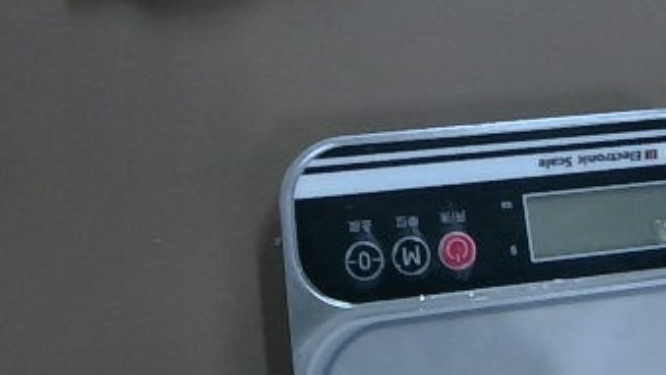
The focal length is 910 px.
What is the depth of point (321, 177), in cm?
27.8
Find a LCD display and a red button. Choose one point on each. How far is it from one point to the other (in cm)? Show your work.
LCD display: at (604, 222), depth ≈ 29.2 cm
Red button: at (456, 254), depth ≈ 28.0 cm
Offset in the image plane ≈ 4.8 cm
Depth offset = 29.2 - 28.0 = 1.2 cm
Total distance = sqrt(offset in the image plane^2 + depth offset^2) = sqrt(4.8^2 + 1.2^2) = 4.9 cm
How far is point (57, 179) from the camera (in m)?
0.28
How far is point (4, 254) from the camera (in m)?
0.28
